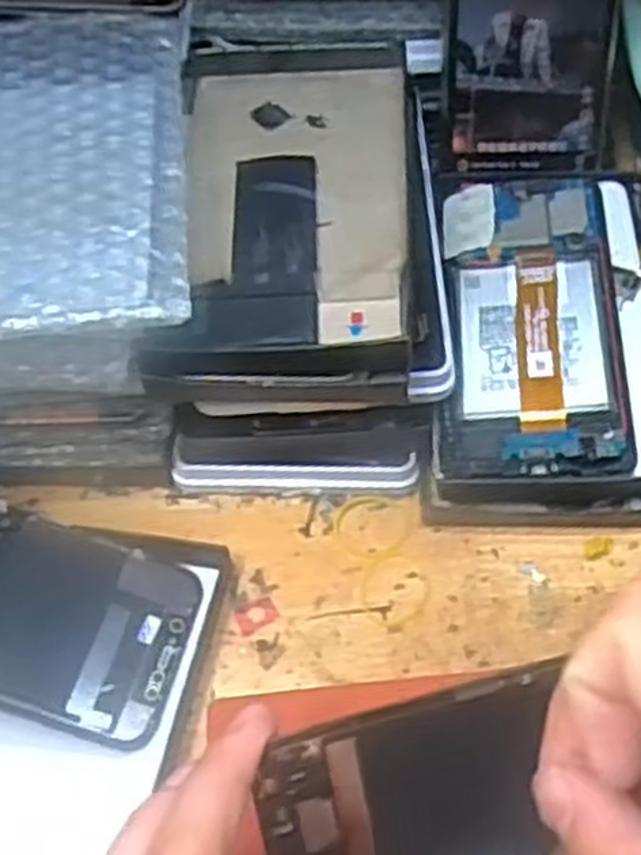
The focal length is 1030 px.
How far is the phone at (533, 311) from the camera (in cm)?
43.6
